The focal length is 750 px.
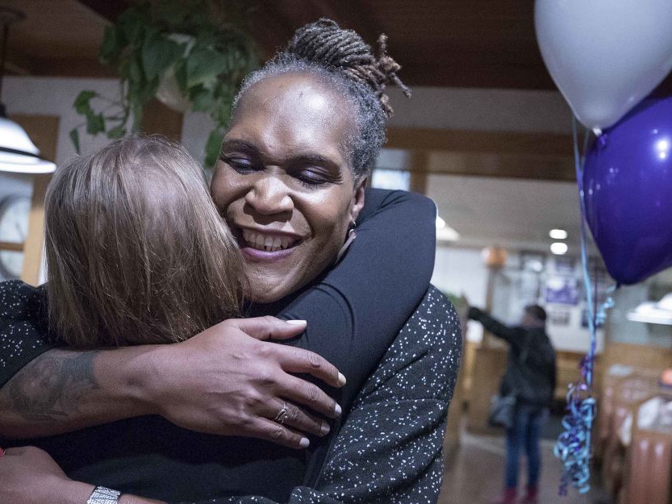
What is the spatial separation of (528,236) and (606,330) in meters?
1.91

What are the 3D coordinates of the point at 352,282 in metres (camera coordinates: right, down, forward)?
(0.02, 0.04, 0.88)

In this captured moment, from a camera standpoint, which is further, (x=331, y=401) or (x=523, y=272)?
(x=523, y=272)

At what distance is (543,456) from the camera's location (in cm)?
807

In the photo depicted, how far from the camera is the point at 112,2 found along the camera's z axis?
2800 millimetres

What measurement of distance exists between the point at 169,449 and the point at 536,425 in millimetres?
5358

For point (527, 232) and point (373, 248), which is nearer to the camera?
point (373, 248)

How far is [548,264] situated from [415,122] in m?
10.8

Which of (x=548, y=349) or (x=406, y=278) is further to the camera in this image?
(x=548, y=349)

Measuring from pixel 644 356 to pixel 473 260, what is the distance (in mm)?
4923

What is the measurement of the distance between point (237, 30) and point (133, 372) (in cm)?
165

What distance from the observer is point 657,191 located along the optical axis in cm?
207

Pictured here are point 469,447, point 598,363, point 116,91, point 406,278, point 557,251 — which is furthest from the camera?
point 557,251

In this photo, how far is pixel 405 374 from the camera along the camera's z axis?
2.97 ft

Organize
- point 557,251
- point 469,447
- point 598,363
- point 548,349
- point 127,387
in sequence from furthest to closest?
point 557,251 > point 598,363 > point 469,447 > point 548,349 > point 127,387

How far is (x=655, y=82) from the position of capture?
2168 mm

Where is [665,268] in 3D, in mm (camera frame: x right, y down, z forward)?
(960, 47, 2226)

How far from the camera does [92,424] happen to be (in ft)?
2.65

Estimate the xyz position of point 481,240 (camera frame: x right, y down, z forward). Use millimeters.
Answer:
(2597, -202, 13563)

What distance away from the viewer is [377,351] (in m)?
0.86

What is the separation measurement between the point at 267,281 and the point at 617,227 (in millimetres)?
1532

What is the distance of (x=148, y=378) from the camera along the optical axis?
780 millimetres

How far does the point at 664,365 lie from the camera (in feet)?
30.4
